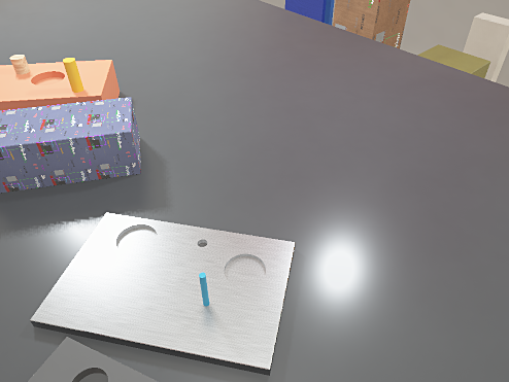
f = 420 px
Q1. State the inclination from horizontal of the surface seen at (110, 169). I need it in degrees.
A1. 90 degrees

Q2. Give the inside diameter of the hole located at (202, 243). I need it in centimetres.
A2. 1 cm

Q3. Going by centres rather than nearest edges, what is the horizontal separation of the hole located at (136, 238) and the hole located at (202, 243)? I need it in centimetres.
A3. 7 cm

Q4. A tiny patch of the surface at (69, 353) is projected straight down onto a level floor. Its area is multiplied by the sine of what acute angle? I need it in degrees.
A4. 90 degrees

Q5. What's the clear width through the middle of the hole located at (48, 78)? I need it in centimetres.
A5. 5 cm

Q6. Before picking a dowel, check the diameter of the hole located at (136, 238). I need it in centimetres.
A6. 4 cm

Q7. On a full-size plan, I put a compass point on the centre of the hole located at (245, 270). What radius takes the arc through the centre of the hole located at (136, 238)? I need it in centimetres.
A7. 12 cm

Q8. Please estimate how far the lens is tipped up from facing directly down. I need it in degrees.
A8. 49 degrees

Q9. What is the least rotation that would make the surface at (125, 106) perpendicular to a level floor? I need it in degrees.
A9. 88 degrees

